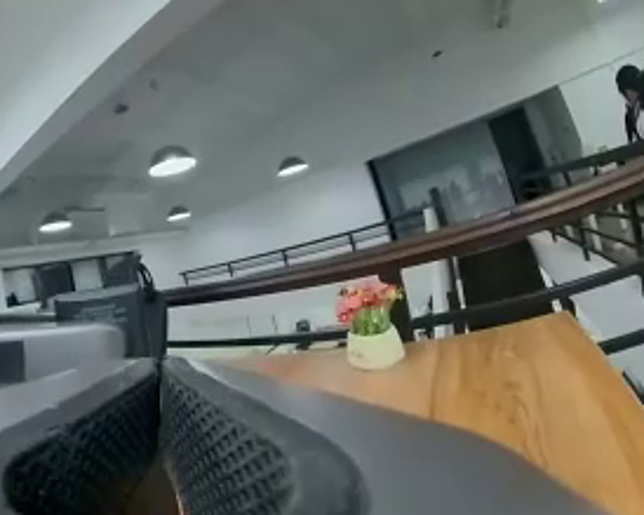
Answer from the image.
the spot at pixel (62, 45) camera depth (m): 1.54
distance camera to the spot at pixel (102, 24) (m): 1.38
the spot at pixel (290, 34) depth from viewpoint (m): 3.86
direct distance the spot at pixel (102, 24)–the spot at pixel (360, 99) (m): 5.14
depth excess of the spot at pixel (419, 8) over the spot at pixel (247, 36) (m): 0.70
